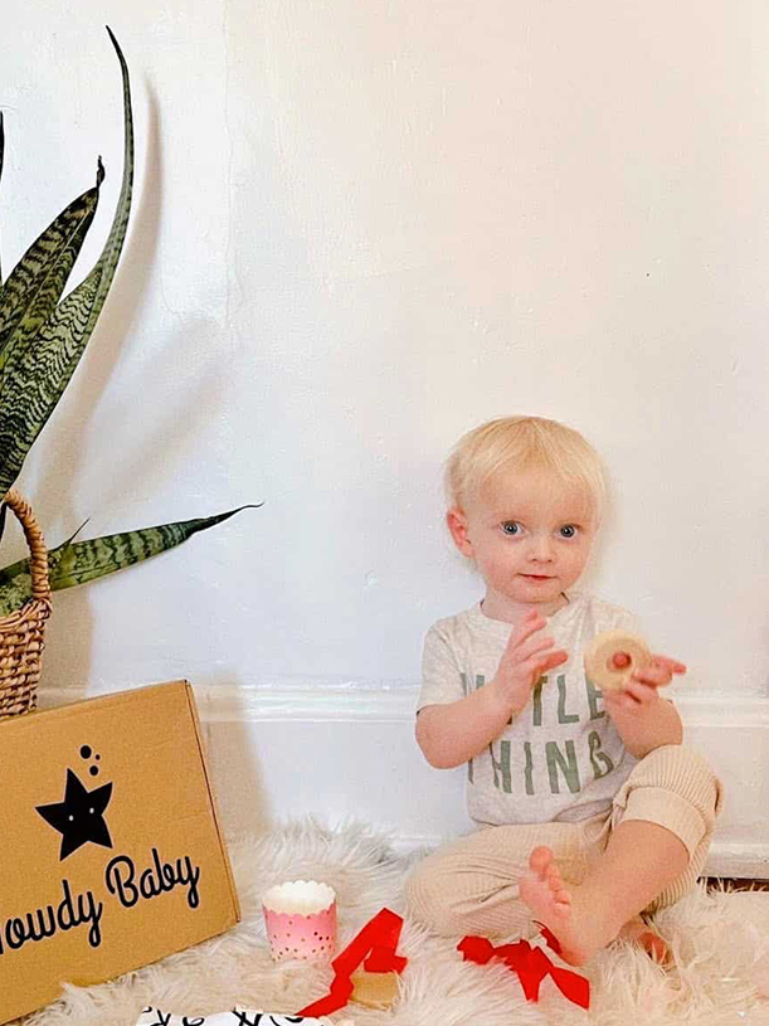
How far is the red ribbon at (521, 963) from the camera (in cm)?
127.2
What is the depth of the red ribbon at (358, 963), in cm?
132.0
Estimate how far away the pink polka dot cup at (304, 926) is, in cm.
137.7
